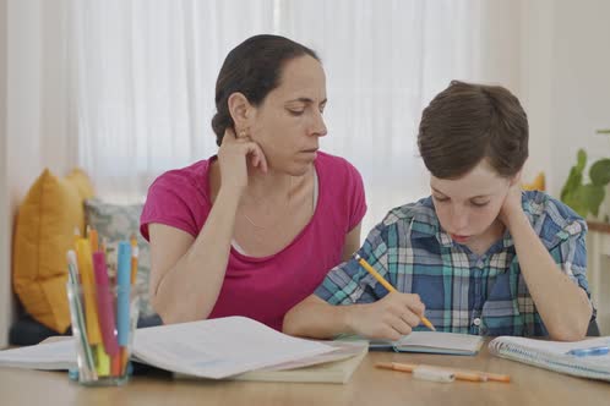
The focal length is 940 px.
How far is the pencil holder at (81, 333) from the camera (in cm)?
102.3
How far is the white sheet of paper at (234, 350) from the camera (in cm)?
117.2
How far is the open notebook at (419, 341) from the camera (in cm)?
133.7
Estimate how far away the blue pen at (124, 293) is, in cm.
101.9
